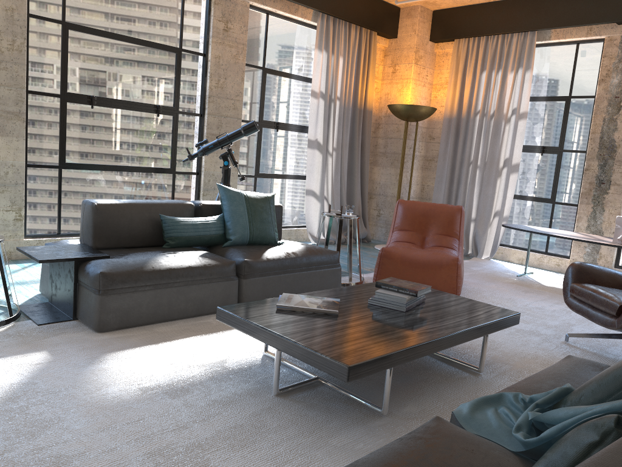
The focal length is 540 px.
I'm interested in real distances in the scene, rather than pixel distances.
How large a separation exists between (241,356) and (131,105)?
3.29 metres

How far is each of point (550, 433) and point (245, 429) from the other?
3.94 feet

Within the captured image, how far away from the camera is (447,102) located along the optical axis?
23.9 ft

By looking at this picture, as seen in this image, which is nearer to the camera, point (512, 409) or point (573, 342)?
point (512, 409)

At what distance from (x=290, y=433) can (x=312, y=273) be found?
2113mm

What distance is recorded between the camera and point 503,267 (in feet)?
21.0

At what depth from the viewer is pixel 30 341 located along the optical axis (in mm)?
2868

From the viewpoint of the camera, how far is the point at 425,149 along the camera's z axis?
7728mm

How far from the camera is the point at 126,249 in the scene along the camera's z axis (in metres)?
3.71

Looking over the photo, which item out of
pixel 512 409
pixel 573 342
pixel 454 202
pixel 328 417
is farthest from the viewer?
pixel 454 202

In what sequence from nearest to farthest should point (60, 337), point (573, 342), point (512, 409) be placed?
point (512, 409), point (60, 337), point (573, 342)

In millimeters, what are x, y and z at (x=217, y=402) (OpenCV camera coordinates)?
(-411, 738, 2357)

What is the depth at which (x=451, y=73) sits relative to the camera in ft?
23.7

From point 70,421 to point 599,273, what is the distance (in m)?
3.31

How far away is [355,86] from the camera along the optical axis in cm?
712

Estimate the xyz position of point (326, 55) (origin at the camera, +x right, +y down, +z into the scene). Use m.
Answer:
(0.19, -2.19, 6.63)

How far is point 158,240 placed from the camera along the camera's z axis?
3874 mm

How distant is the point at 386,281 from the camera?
3085 millimetres

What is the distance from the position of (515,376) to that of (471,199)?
423 centimetres

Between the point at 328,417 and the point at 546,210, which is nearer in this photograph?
the point at 328,417

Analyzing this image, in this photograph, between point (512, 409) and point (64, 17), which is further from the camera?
point (64, 17)

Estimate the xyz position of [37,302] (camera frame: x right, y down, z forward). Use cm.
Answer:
(-180, 45, 355)

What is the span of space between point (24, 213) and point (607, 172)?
235 inches
